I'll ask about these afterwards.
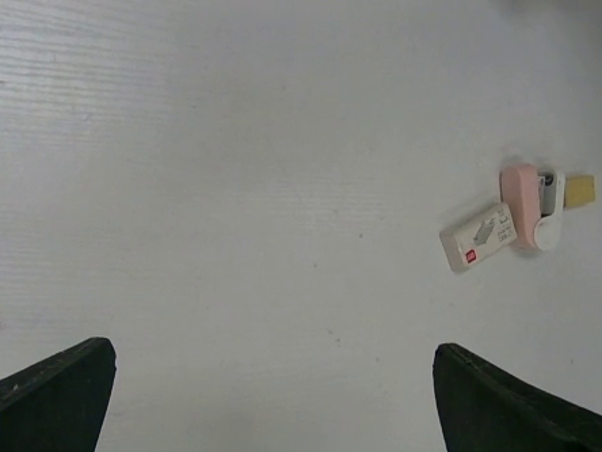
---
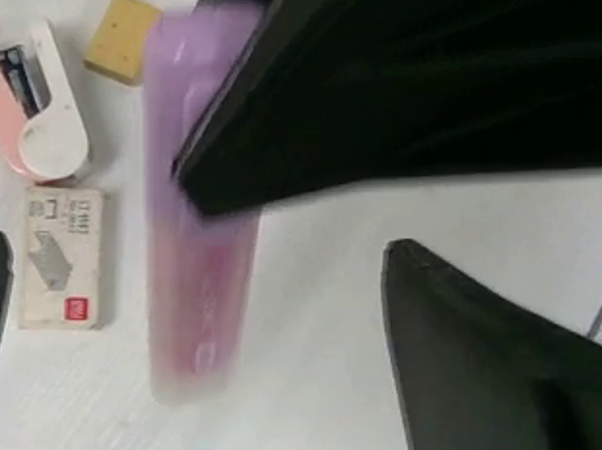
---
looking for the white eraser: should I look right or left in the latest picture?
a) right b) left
b)
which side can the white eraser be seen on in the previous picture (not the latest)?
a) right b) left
a)
